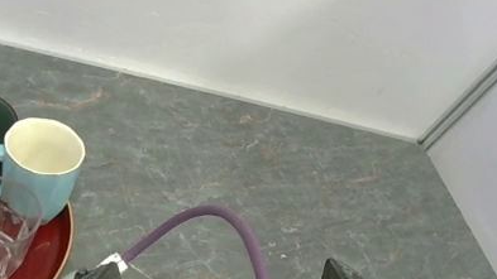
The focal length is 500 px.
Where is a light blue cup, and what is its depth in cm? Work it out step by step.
Location: (41, 152)
Endpoints: (3, 200), (44, 119)
Apparent size = sqrt((44 - 3)^2 + (200 - 119)^2) = 91 px
Physical size: about 9.8 cm
Distance from the camera = focal length * physical size / apparent size = 500 * 9.8 / 91 = 53.8 cm
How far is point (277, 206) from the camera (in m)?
0.806
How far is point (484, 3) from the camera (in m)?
0.924
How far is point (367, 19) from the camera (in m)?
0.900
